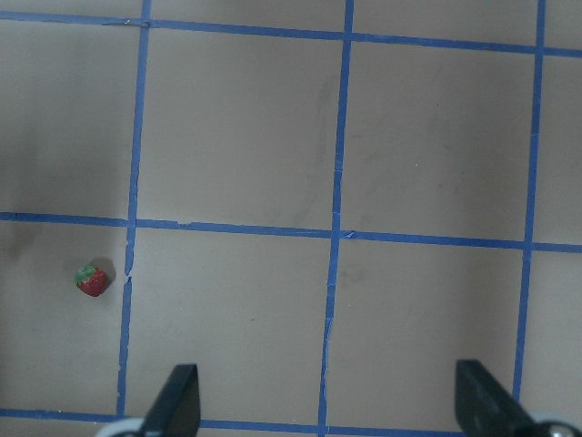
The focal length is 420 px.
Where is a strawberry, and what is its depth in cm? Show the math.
Position in the image: (92, 279)
Edge pixels: (77, 271), (104, 289)
Size in the image = √((104 - 77)² + (289 - 271)²) = 32 px
Real size ≈ 3.6 cm
Depth = focal length · real size / size in the image = 420 · 3.6 / 32 = 47.2 cm
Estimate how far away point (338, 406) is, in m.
0.508
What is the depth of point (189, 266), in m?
0.504
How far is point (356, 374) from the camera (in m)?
0.509
